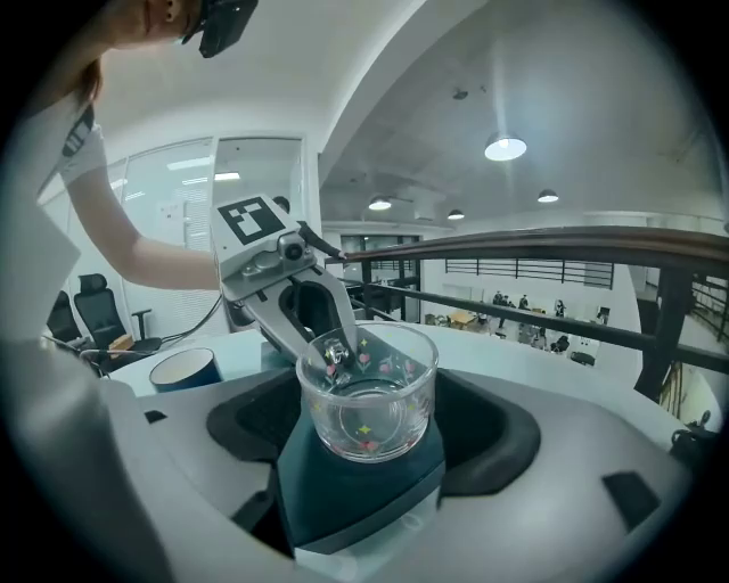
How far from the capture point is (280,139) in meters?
1.37

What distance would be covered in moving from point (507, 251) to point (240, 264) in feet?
1.85

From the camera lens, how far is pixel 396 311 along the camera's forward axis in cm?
652.1

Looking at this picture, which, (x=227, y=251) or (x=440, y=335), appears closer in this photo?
(x=227, y=251)

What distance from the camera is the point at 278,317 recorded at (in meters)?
0.14

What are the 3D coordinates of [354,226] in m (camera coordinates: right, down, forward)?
(-0.309, -1.860, 4.924)

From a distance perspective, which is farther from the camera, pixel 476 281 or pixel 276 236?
pixel 476 281

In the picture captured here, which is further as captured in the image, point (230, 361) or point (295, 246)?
point (230, 361)

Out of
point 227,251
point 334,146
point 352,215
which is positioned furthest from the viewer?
point 352,215

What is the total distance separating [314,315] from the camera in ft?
0.64

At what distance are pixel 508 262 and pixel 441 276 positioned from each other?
8.960 feet

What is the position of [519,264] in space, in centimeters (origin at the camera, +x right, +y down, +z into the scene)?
(469.2, -73.1, 417.2)

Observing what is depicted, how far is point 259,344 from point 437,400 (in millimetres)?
418

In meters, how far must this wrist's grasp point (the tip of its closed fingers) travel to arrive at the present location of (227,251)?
0.14

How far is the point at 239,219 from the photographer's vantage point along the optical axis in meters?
0.14

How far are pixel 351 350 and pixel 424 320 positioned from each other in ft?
23.61

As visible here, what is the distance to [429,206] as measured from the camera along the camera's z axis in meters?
4.11

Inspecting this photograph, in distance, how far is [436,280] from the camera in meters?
6.87

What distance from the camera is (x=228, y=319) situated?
1.48 meters

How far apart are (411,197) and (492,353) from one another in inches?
181.99

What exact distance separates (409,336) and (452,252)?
544 millimetres

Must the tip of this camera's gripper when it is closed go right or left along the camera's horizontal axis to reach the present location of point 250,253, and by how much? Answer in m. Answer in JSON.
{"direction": "left", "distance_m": 0.098}

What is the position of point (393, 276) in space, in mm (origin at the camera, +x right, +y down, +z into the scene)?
(1089, -489, 6566)

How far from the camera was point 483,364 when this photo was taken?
0.24 m

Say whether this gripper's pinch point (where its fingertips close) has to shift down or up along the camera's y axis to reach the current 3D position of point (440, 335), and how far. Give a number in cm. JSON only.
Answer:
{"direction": "down", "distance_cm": 5.1}

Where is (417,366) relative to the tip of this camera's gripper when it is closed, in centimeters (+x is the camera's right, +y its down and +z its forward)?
(3.9, -0.5, -0.8)

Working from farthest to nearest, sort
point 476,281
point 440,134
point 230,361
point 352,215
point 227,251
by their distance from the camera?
1. point 476,281
2. point 352,215
3. point 440,134
4. point 230,361
5. point 227,251
